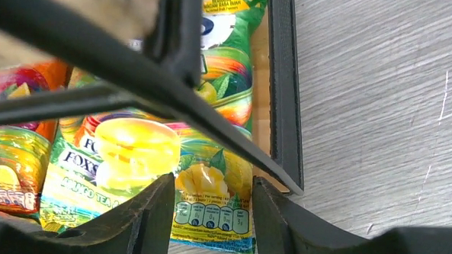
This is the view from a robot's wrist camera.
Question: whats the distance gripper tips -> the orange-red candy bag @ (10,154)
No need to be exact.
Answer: 14 cm

